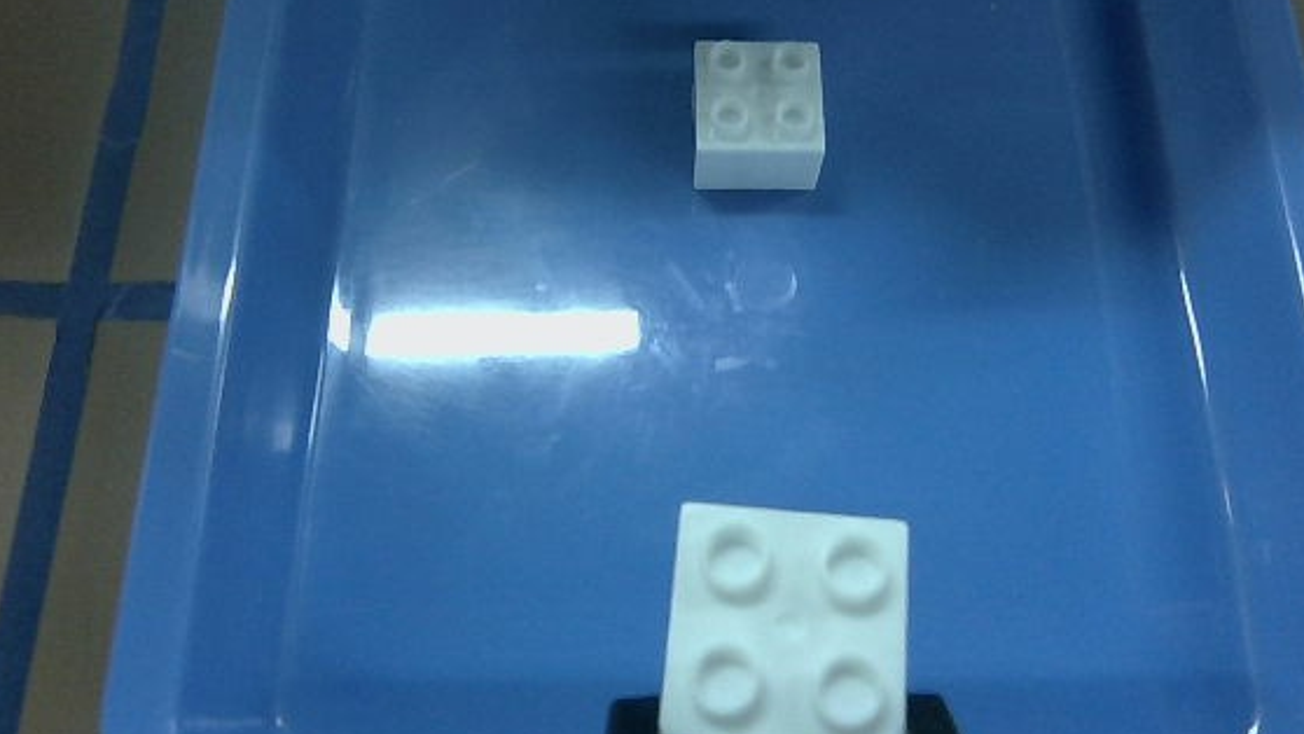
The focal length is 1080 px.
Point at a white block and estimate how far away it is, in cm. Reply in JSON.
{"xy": [788, 601], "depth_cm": 14.5}
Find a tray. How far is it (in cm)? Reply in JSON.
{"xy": [1052, 333], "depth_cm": 27.0}
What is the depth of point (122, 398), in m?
0.26
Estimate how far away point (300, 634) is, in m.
0.24
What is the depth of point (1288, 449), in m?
0.24
